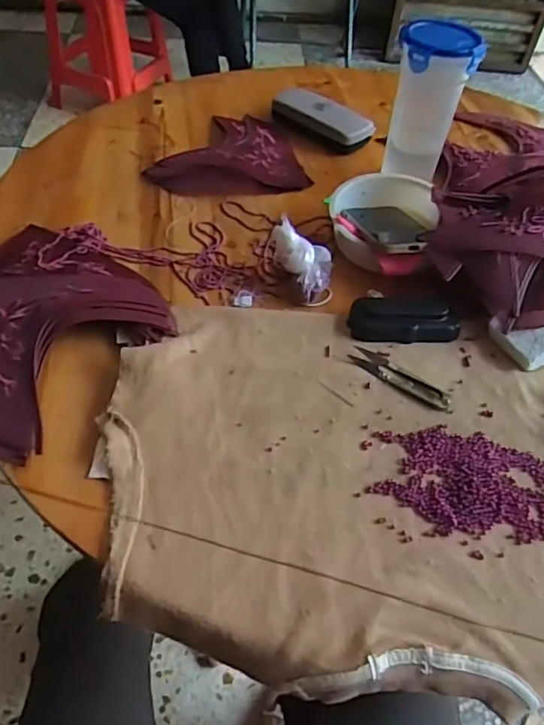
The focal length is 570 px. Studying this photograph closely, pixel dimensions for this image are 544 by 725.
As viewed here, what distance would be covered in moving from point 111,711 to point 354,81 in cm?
97.3

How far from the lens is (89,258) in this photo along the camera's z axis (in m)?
0.617

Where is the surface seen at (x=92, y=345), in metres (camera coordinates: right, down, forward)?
(-0.179, -0.017, 0.565)

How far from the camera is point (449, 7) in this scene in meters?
2.426

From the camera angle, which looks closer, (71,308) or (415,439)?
(415,439)

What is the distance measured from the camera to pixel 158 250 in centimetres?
66.0

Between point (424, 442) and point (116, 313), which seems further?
point (116, 313)

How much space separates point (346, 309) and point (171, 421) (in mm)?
227

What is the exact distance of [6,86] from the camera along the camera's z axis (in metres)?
2.398

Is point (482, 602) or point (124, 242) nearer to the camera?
point (482, 602)

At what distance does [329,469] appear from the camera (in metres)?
0.476

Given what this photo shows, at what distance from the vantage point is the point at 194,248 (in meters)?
0.664

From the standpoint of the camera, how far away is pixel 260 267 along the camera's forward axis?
64.8 centimetres

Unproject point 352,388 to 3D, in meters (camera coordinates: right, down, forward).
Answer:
(0.075, 0.024, 0.525)

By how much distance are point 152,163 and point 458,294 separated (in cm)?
45.5

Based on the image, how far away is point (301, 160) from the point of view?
0.808m

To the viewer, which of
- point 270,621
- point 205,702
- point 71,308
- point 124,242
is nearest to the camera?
point 270,621

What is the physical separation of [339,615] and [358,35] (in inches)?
108.02

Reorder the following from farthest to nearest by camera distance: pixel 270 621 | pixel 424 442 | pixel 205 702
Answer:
pixel 205 702
pixel 424 442
pixel 270 621

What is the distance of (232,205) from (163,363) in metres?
0.289

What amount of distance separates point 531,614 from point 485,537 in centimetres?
6.1

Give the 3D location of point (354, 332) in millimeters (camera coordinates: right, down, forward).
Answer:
(84, -30, 580)

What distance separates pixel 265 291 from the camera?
2.030 feet
